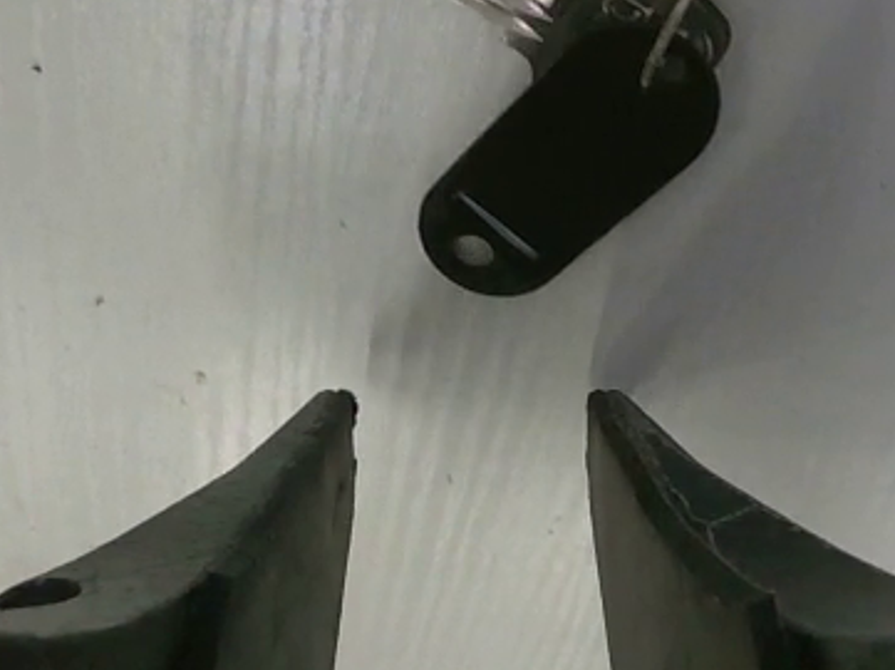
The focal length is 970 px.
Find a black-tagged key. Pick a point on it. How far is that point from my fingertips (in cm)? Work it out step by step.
Where the fingertips would meet: at (471, 408), depth ≈ 14.9 cm
Black-tagged key: at (591, 140), depth ≈ 12.2 cm
Forward = object depth - fingertip depth = 12.2 - 14.9 = -2.7 cm
Right of the fingertips ≈ 1.5 cm
Down from the fingertips ≈ -3.7 cm
Distance = √(forward² + right² + down²) = √((-2.7)² + 1.5² + (-3.7)²) = 4.8 cm
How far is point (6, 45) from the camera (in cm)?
13.5
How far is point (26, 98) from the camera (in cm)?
13.9
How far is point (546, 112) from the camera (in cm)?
12.1
